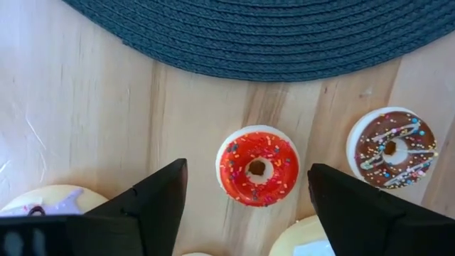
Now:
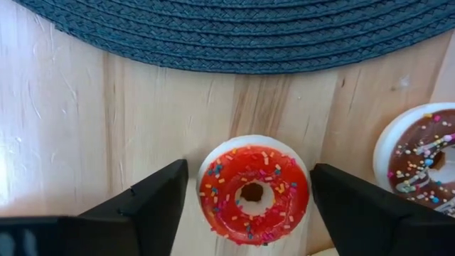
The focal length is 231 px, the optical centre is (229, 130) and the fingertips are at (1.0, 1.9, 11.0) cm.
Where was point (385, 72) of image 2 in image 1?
[355, 84]
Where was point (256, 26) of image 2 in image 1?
[265, 48]
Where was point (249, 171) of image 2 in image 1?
[256, 149]
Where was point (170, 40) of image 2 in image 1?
[204, 55]
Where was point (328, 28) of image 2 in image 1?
[315, 51]
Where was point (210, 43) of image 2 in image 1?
[232, 58]
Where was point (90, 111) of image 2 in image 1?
[139, 104]
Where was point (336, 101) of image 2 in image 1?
[320, 103]
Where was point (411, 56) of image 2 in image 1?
[373, 73]
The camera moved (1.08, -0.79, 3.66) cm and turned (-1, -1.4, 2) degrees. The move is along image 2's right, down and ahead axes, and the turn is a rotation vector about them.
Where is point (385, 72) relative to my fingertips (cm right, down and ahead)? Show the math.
In image 1: (355, 84)
Lens distortion: small
Corrected for the turn = (355, 84) rotated by (1, 1.4, -2) degrees = (361, 75)
Parallax in x = 361 − 385 = -24 px
Pixels from centre = 361 − 229 = 132 px
Depth = (focal length × move right − pixels from centre × move ahead) ÷ parallax = (231 × 1.08 − 132 × 3.66) ÷ (-24) = (249.48 − 483.12) ÷ (-24) = -233.64 ÷ (-24) = 9.7 cm
Right of the camera = (x − centre x) × depth ÷ focal length = (385 − 229) × 9.7 ÷ 231 = 6.6 cm
Down from the camera = (y − centre y) × depth ÷ focal length = (72 − 130) × 9.7 ÷ 231 = -2.4 cm
Offset = (right, down, depth) − fingertips = (6.6, -2.4, 9.7) − (1.0, 1.9, 11.0) = (5.6, -4.3, -1.3) cm
Between the fingers? no
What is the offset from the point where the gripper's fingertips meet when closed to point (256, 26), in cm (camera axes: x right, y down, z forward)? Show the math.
In image 1: (265, 48)
Lens distortion: small
Corrected for the turn = (265, 48) rotated by (1, 1.4, -2) degrees = (268, 42)
Parallax in y = 42 − 26 = 16 px
Pixels from centre = 42 − 130 = -88 px
Depth = (focal length × move down − pixels from centre × move ahead) ÷ parallax = (231 × (-0.79) − (-88) × 3.66) ÷ 16 = (-182.49 − (-322.08)) ÷ 16 = 139.59 ÷ 16 = 8.7 cm
Right of the camera = (x − centre x) × depth ÷ focal length = (256 − 229) × 8.7 ÷ 231 = 1.0 cm
Down from the camera = (y − centre y) × depth ÷ focal length = (26 − 130) × 8.7 ÷ 231 = -3.9 cm
Offset = (right, down, depth) − fingertips = (1.0, -3.9, 8.7) − (1.0, 1.9, 11.0) = (0.0, -5.8, -2.3) cm
Between the fingers? no
